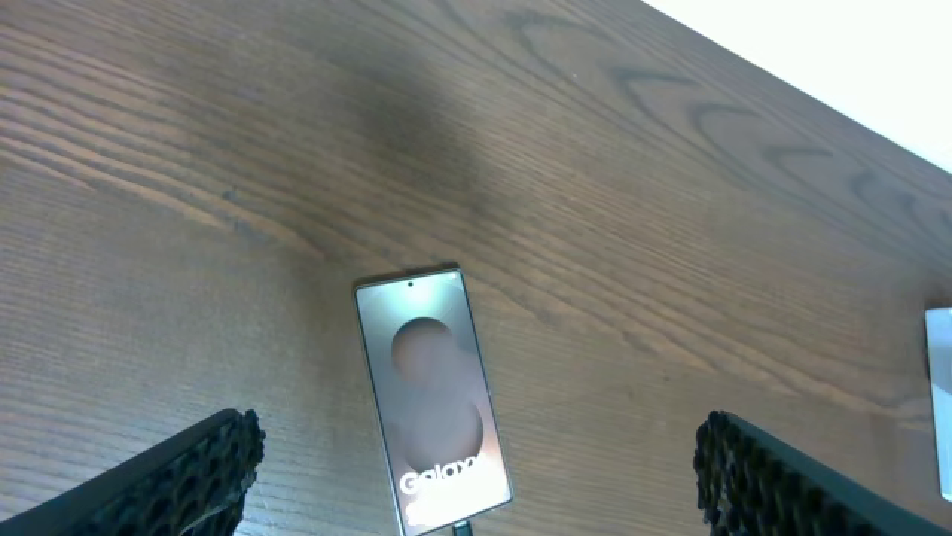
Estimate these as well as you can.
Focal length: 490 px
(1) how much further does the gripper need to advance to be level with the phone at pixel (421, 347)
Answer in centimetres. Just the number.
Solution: 19.6
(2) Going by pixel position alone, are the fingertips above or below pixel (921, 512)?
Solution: above
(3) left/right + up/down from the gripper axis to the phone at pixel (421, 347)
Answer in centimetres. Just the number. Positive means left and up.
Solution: (3.9, -11.8)
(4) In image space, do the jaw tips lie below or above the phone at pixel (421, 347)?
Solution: below
